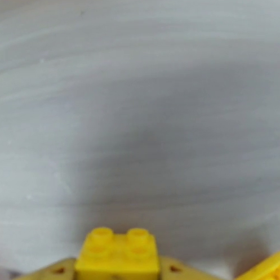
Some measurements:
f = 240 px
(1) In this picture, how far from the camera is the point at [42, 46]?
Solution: about 10.2 cm
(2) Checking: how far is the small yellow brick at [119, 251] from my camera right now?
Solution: about 8.2 cm
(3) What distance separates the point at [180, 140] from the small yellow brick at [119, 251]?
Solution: about 5.3 cm
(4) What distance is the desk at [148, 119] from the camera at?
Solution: about 10.3 cm
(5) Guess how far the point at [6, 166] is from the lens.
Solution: about 10.5 cm
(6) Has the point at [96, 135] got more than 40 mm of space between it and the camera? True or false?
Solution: true
